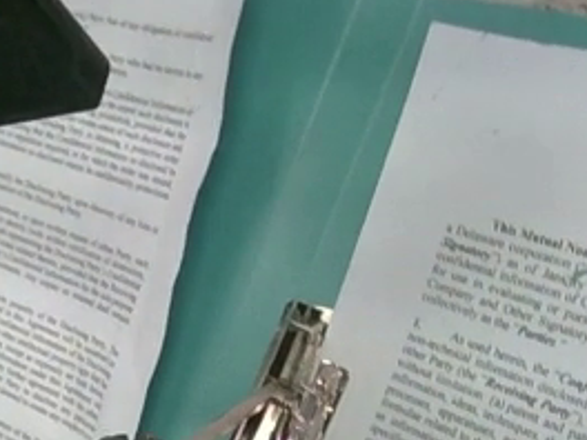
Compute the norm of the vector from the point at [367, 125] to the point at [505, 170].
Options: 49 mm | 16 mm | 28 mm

49 mm

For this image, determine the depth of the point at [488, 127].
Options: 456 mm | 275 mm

275 mm

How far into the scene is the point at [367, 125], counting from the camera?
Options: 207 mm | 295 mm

295 mm

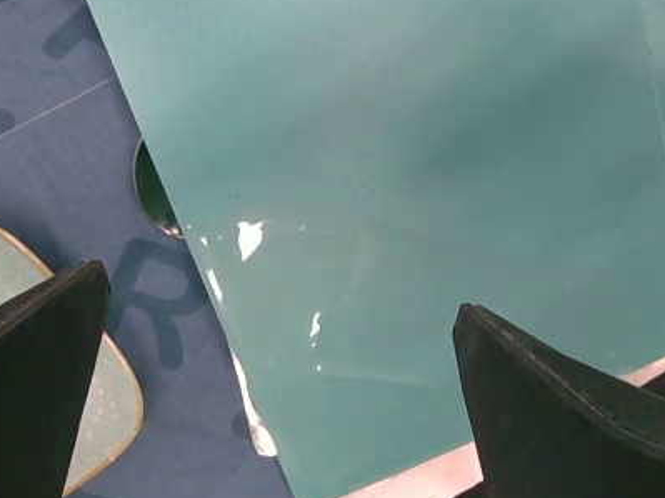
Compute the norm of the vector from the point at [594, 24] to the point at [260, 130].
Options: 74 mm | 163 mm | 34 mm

163 mm

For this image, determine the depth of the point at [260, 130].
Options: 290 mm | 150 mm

290 mm

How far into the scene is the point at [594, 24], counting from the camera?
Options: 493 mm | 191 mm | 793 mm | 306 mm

306 mm

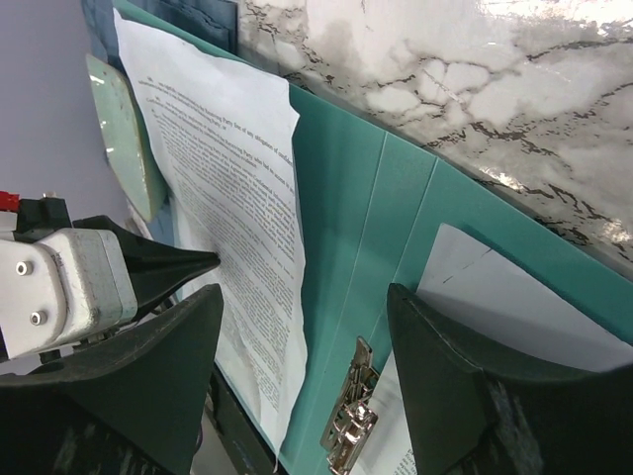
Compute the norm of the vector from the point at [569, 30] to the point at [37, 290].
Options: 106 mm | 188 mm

188 mm

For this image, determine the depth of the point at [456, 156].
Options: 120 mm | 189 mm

120 mm

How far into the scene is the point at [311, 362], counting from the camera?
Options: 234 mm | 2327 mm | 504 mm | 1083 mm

234 mm

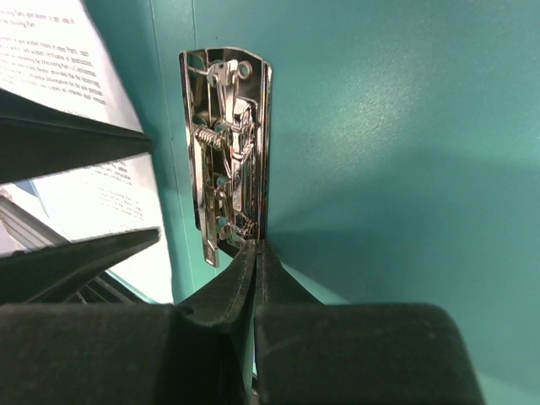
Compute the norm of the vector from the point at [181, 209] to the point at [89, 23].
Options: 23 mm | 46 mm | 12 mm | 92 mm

92 mm

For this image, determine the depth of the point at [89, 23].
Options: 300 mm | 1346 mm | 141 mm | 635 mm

141 mm

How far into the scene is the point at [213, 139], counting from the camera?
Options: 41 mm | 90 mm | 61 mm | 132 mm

132 mm

